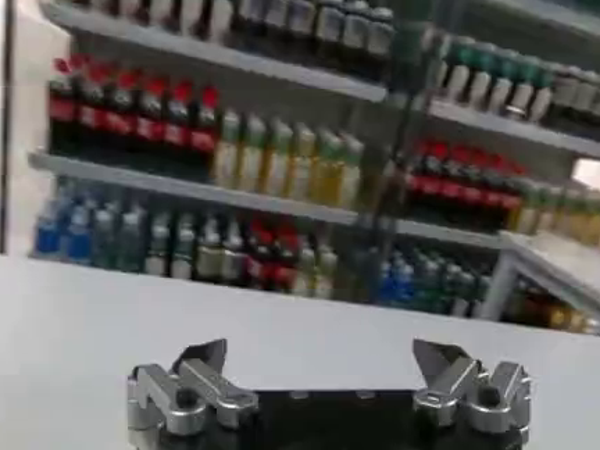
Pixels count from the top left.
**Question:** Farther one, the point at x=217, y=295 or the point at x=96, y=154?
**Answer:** the point at x=96, y=154

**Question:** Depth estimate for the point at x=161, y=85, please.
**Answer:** 4.2 ft

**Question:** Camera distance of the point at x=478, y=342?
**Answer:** 1.9 ft

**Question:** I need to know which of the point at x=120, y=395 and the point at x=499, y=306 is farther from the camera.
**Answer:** the point at x=499, y=306

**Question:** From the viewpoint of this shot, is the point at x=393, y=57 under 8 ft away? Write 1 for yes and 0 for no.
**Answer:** 1

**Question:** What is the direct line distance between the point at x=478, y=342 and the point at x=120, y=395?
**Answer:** 1.4 ft

